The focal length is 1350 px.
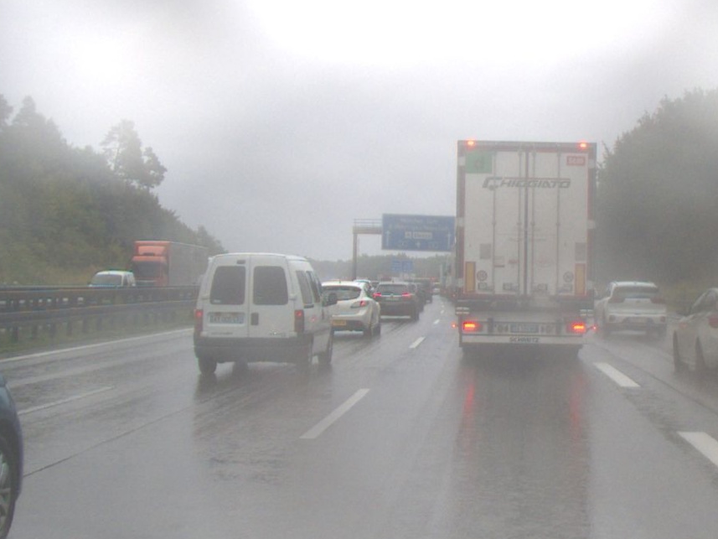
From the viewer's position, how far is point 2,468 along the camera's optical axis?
786 cm

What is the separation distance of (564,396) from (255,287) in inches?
259

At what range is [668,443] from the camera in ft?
79.0

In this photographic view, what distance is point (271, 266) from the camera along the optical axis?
70.5 ft

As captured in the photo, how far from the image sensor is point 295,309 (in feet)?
70.4

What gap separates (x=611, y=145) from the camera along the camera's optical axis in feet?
80.9

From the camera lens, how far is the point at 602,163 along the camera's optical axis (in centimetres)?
2463

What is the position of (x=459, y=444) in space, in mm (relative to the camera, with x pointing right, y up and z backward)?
(1851, -3082, -24902)

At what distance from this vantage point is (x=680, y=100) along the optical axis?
79.2ft

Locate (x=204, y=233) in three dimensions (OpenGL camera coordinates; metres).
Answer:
(-2.35, 0.54, -21.47)

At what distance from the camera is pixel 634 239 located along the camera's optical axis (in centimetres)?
2457

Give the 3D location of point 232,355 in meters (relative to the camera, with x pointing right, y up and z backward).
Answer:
(-1.94, -1.28, -21.45)

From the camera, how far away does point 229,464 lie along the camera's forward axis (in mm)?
21402
